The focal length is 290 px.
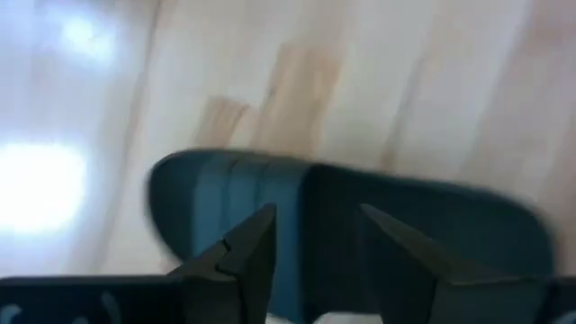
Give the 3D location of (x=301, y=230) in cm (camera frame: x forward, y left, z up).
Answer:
(20.5, -0.8, -4.6)

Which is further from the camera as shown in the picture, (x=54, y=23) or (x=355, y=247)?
(x=54, y=23)

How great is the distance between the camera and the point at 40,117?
0.886 ft

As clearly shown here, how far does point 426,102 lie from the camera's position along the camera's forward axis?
0.728 ft

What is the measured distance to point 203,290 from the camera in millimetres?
38

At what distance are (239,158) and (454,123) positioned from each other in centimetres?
16.5

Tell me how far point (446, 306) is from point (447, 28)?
223 millimetres

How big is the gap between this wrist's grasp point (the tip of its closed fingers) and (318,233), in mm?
101

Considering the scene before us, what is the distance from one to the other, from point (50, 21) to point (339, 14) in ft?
0.843

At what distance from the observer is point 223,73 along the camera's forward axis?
0.241 metres

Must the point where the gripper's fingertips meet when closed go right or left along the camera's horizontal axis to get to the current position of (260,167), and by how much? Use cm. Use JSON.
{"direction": "left", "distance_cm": 3.2}

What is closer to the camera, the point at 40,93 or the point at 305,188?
the point at 305,188

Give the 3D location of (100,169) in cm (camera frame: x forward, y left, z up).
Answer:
(26.7, 17.5, -0.4)

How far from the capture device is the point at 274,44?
0.764ft

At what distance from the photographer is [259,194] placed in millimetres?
204

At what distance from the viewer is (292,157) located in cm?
22.8

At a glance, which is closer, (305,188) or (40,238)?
(305,188)

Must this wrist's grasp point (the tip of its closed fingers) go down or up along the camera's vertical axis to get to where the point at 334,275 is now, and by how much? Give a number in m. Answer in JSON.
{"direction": "down", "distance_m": 0.061}

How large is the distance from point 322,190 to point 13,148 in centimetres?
30.0

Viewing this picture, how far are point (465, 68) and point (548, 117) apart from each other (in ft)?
0.226

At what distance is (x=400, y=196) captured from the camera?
199 millimetres

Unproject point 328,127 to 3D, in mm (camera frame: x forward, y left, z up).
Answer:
(234, -30, 30)

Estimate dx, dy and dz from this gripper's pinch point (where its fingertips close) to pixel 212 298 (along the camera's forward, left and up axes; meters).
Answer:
(-0.068, 0.021, 0.000)

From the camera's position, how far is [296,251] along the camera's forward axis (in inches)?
8.02
